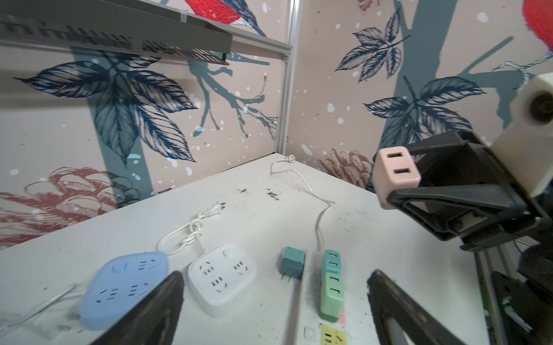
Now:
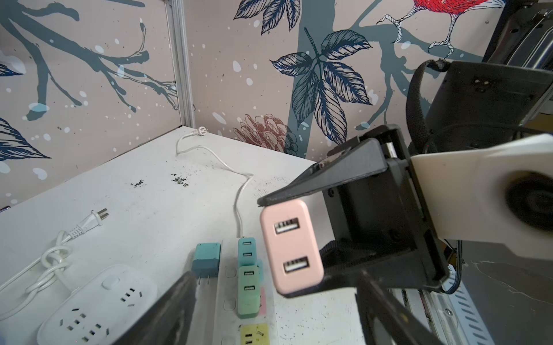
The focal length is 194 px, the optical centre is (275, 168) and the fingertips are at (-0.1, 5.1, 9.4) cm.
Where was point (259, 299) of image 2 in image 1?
[340, 306]
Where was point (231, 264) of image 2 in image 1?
[314, 271]
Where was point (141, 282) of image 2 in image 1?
[247, 260]
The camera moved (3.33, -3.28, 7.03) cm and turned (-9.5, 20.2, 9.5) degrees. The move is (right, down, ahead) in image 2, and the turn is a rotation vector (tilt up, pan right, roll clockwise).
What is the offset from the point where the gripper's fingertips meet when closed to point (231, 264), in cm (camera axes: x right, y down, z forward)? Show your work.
Same point in image 1: (314, 271)
Lens distortion: small
Corrected for the turn = (314, 271) rotated by (9.5, -20.2, -9.5) degrees = (257, 230)
Shift in y = 230 − 264 = -34 px
Pixels from centre = 230 − 168 = 62 px
Depth = (focal length × move down − pixels from centre × move ahead) / shift = (194 × (-3.28) − 62 × 7.03) / (-34) = (-636.32 − 435.86) / (-34) = -1072.18 / (-34) = 31.5 cm
Right of the camera ≈ -7.1 cm
Down from the camera ≈ 14.5 cm
Offset = (right, down, depth) − fingertips = (-7.1, 14.5, 31.5) − (-0.1, 5.1, 9.4) = (-7.0, 9.4, 22.1) cm
Between the fingers? no
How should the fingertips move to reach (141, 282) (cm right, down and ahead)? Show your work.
Same point in image 1: (247, 260)
Lens distortion: small
Corrected for the turn = (247, 260) rotated by (9.5, -20.2, -9.5) degrees = (189, 239)
Shift in x = 189 − 141 = 48 px
Pixels from centre = 189 − 275 = -86 px
Depth = (focal length × move right − pixels from centre × move ahead) / shift = (194 × 3.33 − (-86) × 7.03) / 48 = (646.02 − (-604.58)) / 48 = 1250.6 / 48 = 26.1 cm
Right of the camera ≈ -18.0 cm
Down from the camera ≈ 14.4 cm
Offset = (right, down, depth) − fingertips = (-18.0, 14.4, 26.1) − (-0.1, 5.1, 9.4) = (-17.9, 9.3, 16.7) cm
Between the fingers? no
